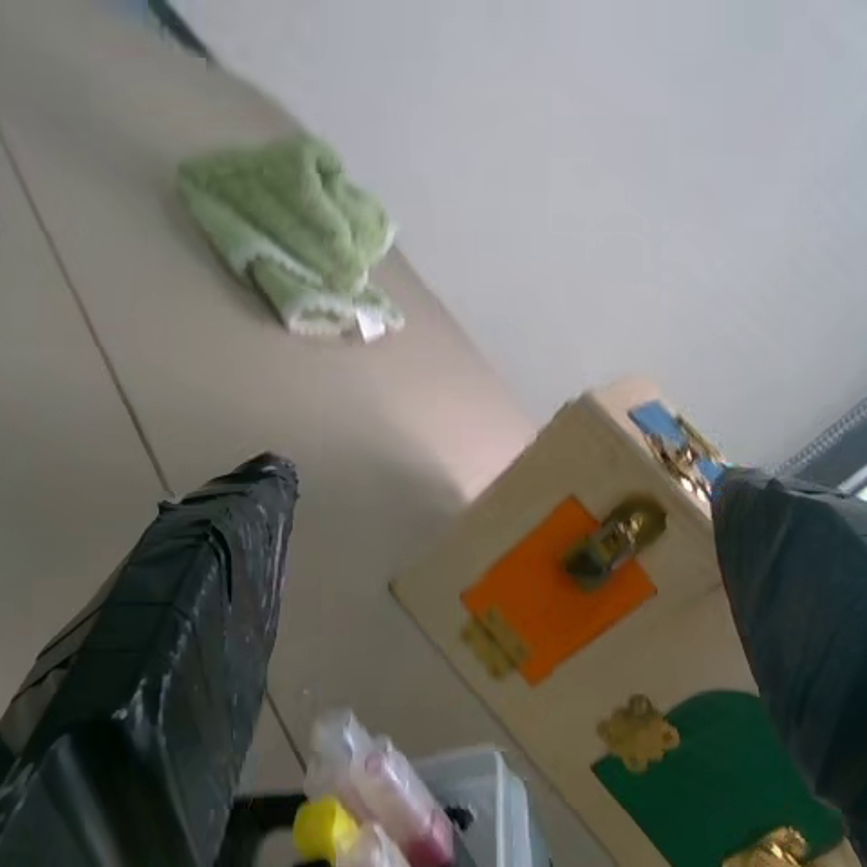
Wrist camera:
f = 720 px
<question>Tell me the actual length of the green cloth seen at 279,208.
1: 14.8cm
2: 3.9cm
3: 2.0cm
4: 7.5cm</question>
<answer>1</answer>
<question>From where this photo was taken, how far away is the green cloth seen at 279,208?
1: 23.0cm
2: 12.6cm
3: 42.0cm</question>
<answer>3</answer>
